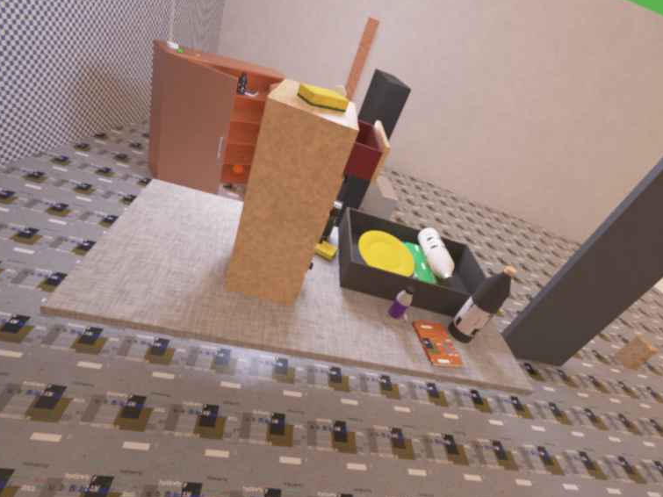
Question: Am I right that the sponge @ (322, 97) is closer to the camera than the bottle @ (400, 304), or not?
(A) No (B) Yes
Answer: B

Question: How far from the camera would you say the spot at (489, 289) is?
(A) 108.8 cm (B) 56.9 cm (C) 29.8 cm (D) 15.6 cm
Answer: A

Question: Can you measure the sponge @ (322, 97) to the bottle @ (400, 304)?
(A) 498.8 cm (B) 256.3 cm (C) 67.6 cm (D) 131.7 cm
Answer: C

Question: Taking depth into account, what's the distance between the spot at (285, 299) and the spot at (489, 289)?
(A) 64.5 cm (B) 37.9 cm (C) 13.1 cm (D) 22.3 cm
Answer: A

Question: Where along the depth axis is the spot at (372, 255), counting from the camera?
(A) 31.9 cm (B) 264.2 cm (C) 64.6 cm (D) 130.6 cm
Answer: D

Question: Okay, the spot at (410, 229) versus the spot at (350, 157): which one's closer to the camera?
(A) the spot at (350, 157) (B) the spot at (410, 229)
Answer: A

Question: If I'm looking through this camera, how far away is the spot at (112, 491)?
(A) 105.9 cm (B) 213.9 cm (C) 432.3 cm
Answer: A

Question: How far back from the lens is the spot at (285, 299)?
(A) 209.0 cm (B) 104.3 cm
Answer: B

